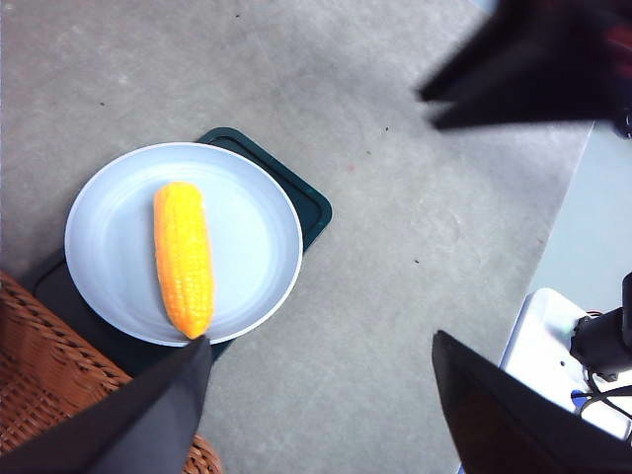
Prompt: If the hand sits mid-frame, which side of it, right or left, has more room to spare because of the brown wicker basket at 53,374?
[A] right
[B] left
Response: [A]

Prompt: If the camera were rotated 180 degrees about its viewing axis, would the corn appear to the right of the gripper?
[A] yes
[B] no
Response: [A]

